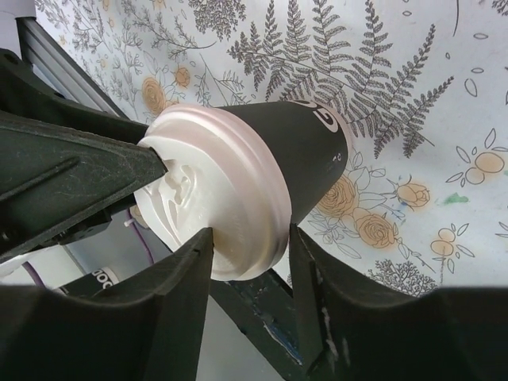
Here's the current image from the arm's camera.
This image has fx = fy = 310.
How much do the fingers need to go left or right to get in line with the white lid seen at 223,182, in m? 0.011m left
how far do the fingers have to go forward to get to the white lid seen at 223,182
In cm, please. 0.6cm
